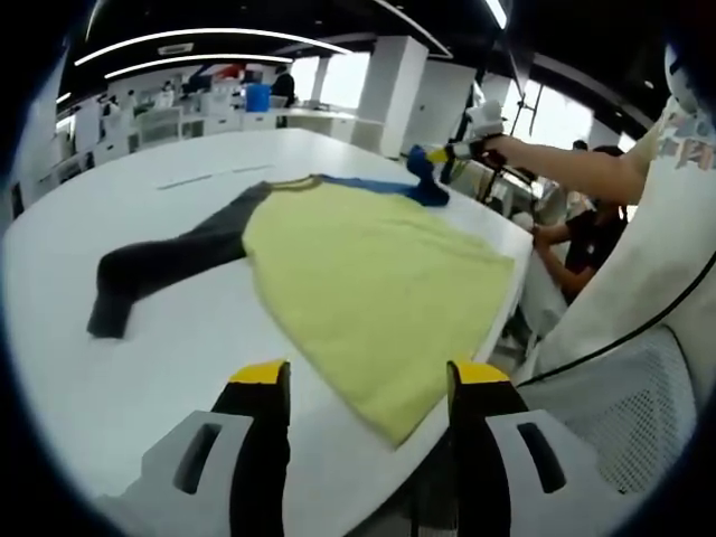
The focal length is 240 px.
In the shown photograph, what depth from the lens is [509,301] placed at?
284mm

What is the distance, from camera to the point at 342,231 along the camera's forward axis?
320 mm

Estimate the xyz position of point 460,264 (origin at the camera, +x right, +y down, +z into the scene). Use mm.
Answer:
(132, -4, 322)

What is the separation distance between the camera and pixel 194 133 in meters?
1.628

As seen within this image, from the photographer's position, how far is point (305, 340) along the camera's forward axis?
0.180 m

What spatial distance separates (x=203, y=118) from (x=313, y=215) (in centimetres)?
223.5

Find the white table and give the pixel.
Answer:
(67, 369)

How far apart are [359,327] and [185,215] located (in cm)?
30.7

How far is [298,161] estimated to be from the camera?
21.77 inches

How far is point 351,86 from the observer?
410.4 cm

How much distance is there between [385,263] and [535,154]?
35.1cm

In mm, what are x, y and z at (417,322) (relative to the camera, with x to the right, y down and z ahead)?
(48, 53, 221)

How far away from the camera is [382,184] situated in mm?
507

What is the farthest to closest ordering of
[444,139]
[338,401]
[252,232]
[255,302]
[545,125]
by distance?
[444,139] > [545,125] > [252,232] > [255,302] > [338,401]

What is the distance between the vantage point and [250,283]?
8.37 inches

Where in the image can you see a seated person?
[582,235]

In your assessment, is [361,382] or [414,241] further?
[414,241]

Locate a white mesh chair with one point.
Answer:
(638,414)

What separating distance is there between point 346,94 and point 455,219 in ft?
17.649

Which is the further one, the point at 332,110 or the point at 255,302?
the point at 332,110
